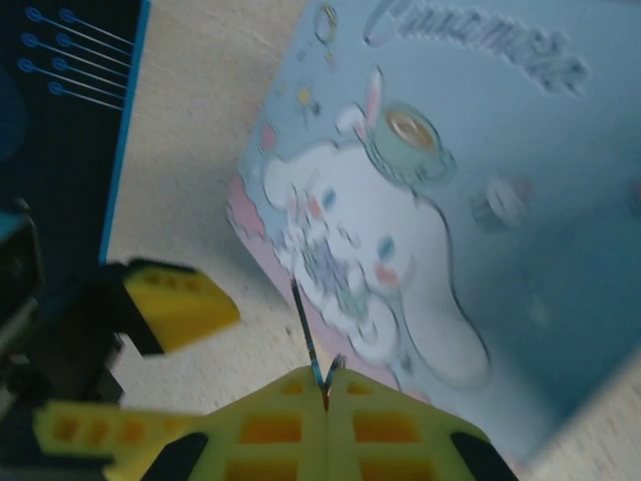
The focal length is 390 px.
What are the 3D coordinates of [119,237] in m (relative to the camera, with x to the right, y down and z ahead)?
(-0.296, -0.010, 0.571)

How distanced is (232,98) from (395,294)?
31.1 centimetres

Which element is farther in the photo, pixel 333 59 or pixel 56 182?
pixel 56 182

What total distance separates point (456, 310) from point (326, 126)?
0.088m

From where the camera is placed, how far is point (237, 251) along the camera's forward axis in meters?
0.334

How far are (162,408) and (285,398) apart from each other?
0.391m

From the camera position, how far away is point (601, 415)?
143mm

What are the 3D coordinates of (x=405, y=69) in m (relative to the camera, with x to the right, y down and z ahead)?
(0.028, -0.059, 0.132)

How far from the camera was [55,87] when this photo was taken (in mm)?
596

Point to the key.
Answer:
(307, 336)

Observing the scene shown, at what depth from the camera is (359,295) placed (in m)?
0.136

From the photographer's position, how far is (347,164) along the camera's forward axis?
14.6 cm

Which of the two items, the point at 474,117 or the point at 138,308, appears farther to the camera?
the point at 138,308

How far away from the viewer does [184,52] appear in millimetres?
473

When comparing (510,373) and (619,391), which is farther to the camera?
(619,391)

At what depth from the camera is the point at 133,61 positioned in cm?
65.3

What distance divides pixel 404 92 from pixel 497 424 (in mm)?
103

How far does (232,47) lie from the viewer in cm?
38.4
